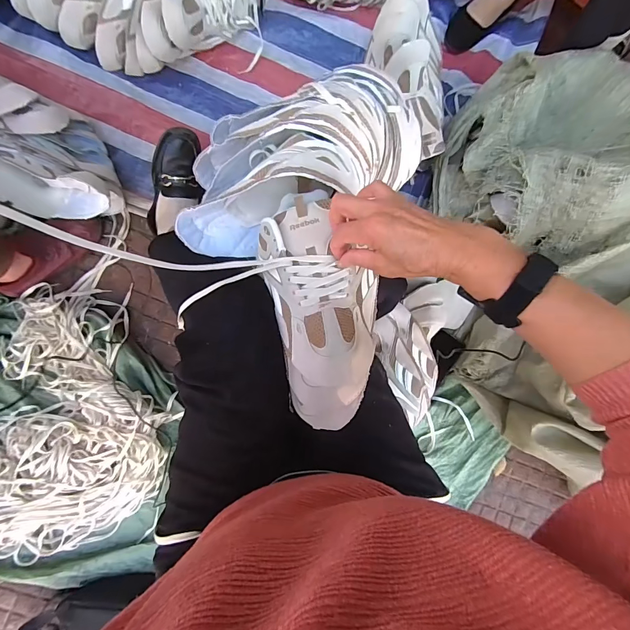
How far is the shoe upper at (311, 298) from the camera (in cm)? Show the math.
Edges: (298, 195), (349, 422)
True span: about 26.5 cm
Span in pixels = sqrt((349 - 298)^2 + (422 - 195)^2) = 233 px
Focal length: about 350 px
Distance from the camera = focal length * true span / span in pixels = 350 * 26.5 / 233 = 39.8 cm
